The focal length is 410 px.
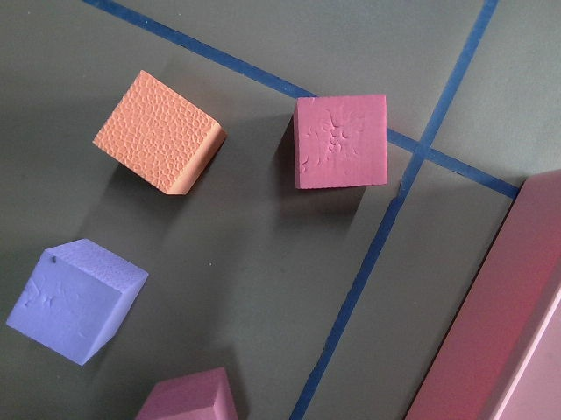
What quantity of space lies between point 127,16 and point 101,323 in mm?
238

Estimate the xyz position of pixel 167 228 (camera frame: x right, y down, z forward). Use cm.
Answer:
(-9.3, 1.7, 33.2)

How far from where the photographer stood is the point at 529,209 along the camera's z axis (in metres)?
0.308

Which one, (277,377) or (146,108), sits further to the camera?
(277,377)

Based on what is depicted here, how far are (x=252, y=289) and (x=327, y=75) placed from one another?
18.5 centimetres

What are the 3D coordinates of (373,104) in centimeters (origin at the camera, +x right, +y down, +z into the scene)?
(6.2, -7.0, 27.3)

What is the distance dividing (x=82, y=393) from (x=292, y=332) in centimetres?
18.2

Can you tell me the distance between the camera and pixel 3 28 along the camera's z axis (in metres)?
0.322

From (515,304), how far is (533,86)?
0.183 metres

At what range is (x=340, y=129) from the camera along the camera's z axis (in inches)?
10.77

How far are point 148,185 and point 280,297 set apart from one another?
14.3 cm

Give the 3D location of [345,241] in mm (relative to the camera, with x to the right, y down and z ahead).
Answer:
(53, 28, 335)

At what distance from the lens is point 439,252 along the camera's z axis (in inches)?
13.24

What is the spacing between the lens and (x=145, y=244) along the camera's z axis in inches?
13.09

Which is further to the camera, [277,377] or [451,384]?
[277,377]

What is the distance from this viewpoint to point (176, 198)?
331mm

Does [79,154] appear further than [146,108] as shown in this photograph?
Yes

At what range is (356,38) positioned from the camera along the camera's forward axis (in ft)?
1.073

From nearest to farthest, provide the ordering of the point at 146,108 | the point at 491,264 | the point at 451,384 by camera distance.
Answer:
the point at 146,108 < the point at 451,384 < the point at 491,264

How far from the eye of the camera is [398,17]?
1.072ft

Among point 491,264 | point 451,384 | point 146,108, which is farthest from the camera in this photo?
point 491,264

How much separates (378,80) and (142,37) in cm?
19.3

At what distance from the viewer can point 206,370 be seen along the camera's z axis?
0.338 metres
